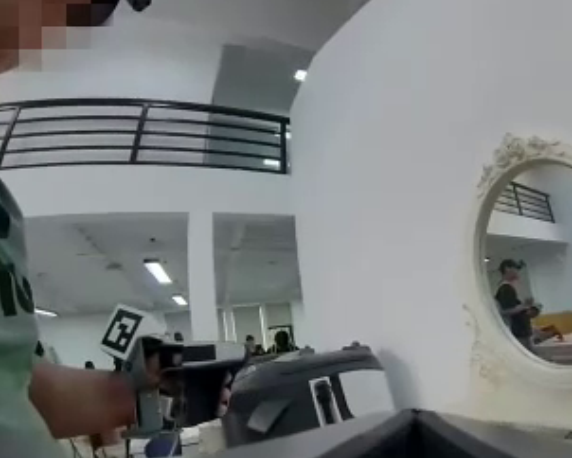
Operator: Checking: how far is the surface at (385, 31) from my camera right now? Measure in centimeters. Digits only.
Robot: 144.7
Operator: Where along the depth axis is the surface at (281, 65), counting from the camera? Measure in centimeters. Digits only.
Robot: 442.3
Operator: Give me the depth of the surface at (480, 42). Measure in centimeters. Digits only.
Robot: 76.5
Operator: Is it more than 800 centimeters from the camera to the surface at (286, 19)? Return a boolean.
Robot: False
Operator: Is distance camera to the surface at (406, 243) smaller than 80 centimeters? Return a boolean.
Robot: False
